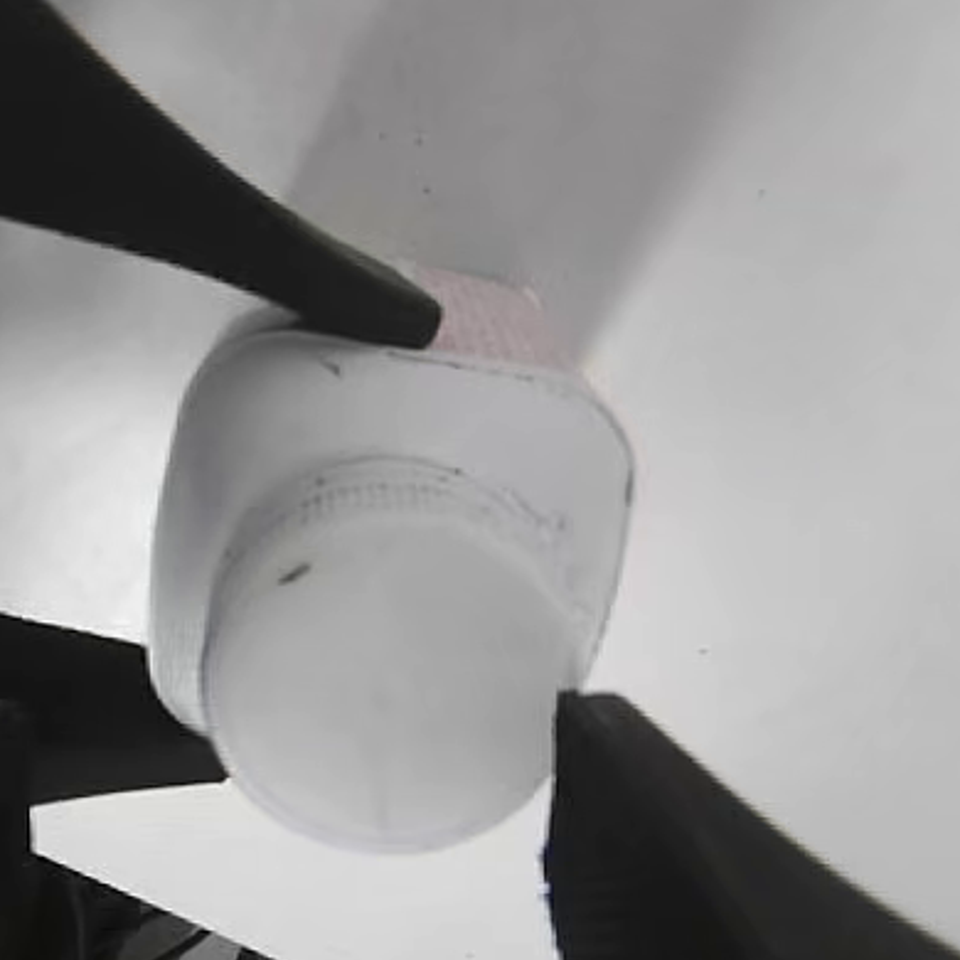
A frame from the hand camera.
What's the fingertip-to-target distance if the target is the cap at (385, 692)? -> around 14 mm
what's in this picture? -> A close-up of a white capped bottle with a pinkish area on its side, between black gripper fingers over a pale surface.
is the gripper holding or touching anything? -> Yes, its black fingers appear to be touching a white bottle.
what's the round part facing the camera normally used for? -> closing a container
